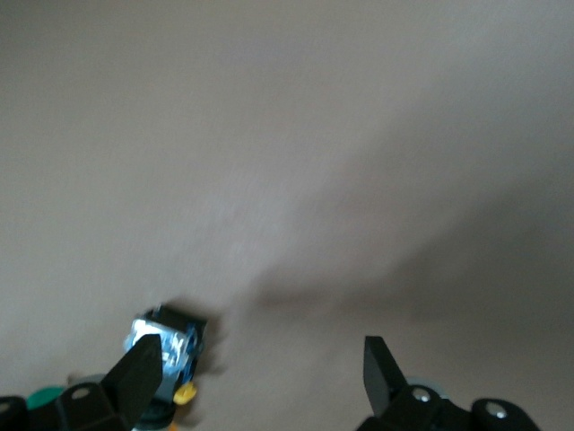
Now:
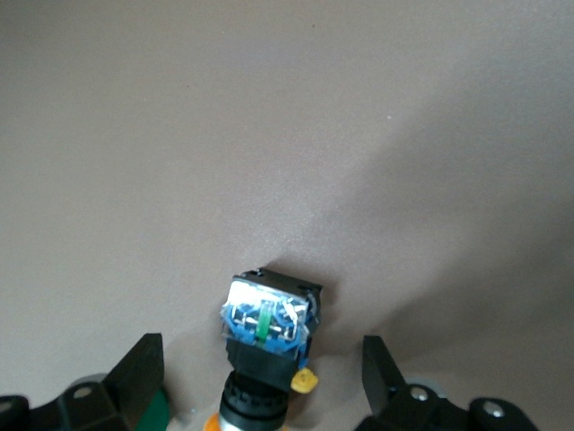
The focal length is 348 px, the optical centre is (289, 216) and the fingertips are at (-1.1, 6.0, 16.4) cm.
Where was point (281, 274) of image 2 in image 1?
[174, 311]
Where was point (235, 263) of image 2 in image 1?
[142, 297]
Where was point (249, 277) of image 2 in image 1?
[147, 315]
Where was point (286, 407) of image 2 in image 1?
[173, 412]
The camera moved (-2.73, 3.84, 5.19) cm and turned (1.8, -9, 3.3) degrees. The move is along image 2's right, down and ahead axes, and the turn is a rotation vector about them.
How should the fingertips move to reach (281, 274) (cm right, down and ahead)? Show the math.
Same point in image 1: (174, 311)
Lens distortion: small
Without the rotation = (174, 311) rotated by (-1.8, 9, -3.3) degrees = (237, 324)
Shift in y = 324 - 274 = 50 px
Pixels from centre = 324 - 216 = 108 px
Depth = (focal length · move down - pixels from centre · move ahead) / shift = (348 · 3.84 - 108 · 5.19) / 50 = (1336.32 - 560.52) / 50 = 775.8 / 50 = 15.5 cm
Right of the camera = (x - centre x) · depth / focal length = (281 - 289) · 15.5 / 348 = -0.4 cm
Down from the camera = (y - centre y) · depth / focal length = (274 - 216) · 15.5 / 348 = 2.6 cm
From the fingertips = (right, down, depth) - fingertips = (-0.4, 2.6, 15.5) - (-1.1, 6.0, 16.4) = (0.7, -3.4, -0.9) cm
Between the fingers? no
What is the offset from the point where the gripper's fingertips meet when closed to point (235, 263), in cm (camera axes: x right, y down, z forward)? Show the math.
Same point in image 1: (142, 297)
Lens distortion: small
Without the rotation = (142, 297) rotated by (-1.8, 9, -3.3) degrees = (207, 311)
Shift in y = 311 - 263 = 48 px
Pixels from centre = 311 - 216 = 95 px
Depth = (focal length · move down - pixels from centre · move ahead) / shift = (348 · 3.84 - 95 · 5.19) / 48 = (1336.32 - 493.05) / 48 = 843.27 / 48 = 17.6 cm
Right of the camera = (x - centre x) · depth / focal length = (235 - 289) · 17.6 / 348 = -2.7 cm
Down from the camera = (y - centre y) · depth / focal length = (263 - 216) · 17.6 / 348 = 2.4 cm
From the fingertips = (right, down, depth) - fingertips = (-2.7, 2.4, 17.6) - (-1.1, 6.0, 16.4) = (-1.6, -3.6, 1.2) cm
Between the fingers? no
